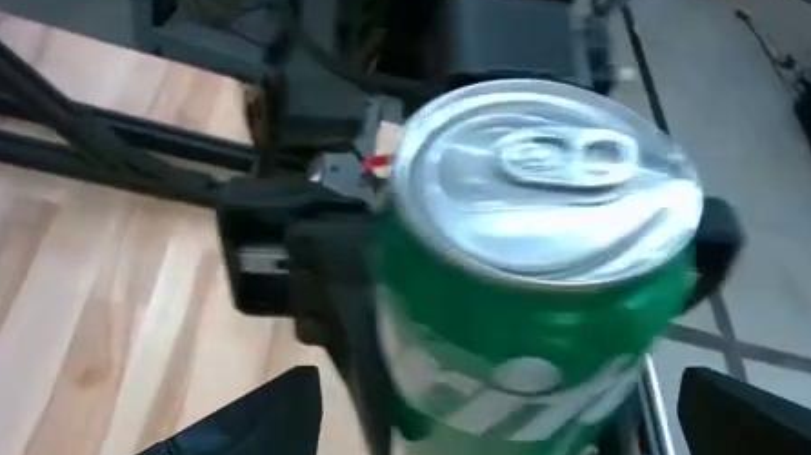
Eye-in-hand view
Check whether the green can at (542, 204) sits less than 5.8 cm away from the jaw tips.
yep
